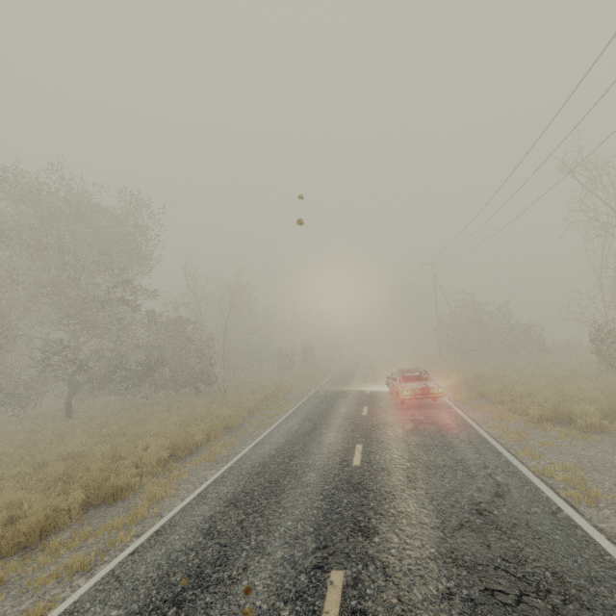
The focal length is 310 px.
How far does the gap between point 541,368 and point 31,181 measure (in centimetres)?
3307

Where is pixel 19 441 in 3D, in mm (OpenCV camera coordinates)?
(-12855, 5944, 13734)

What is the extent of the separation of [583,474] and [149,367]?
2157 cm

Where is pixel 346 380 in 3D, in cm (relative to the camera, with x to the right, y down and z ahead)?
(292, 558, 2364)

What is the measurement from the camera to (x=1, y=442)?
14484 millimetres

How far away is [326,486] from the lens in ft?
21.5

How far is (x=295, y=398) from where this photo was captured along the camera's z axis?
19109mm

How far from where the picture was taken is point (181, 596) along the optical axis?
13.1 ft

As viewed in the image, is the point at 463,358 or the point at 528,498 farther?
the point at 463,358

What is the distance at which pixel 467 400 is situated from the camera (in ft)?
47.0

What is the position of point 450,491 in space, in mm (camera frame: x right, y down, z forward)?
(2750, 3528, 5926)

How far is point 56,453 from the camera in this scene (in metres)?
11.3

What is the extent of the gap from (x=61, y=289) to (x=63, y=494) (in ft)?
47.6

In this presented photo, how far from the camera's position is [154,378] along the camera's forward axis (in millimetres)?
20406

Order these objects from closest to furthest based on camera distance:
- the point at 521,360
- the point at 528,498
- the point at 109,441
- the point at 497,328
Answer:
1. the point at 528,498
2. the point at 109,441
3. the point at 521,360
4. the point at 497,328

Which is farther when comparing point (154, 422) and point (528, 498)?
point (154, 422)

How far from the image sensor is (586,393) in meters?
12.0

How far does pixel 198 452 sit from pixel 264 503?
5360mm

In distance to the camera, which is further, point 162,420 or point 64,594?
point 162,420

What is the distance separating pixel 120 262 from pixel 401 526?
73.5ft

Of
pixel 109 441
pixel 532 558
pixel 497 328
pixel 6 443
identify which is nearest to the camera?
pixel 532 558

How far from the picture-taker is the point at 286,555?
451cm
